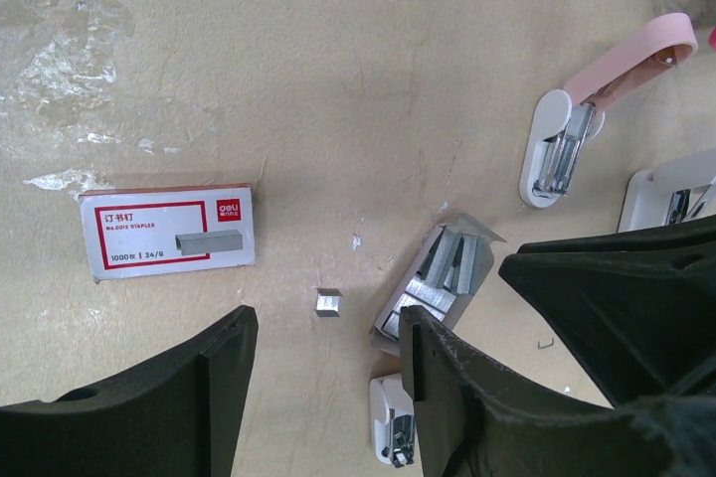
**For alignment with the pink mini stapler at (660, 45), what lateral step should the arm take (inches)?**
Laterally, the pink mini stapler at (660, 45) lies away from the gripper tips by 5.5 inches to the right.

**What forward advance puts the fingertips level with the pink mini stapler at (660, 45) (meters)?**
The forward offset of the pink mini stapler at (660, 45) from the gripper's fingertips along the gripper's axis is 0.106 meters.

